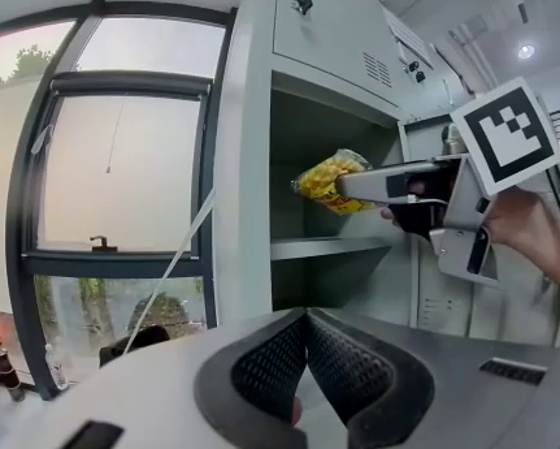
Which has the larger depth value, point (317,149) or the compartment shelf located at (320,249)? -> Point (317,149) is more distant.
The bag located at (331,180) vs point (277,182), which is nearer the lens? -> It looks like the bag located at (331,180) is nearer.
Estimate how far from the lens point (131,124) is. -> Around 721 mm.
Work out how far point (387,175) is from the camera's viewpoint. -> Roughly 147 mm from the viewpoint.
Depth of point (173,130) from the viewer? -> 790 mm or so.
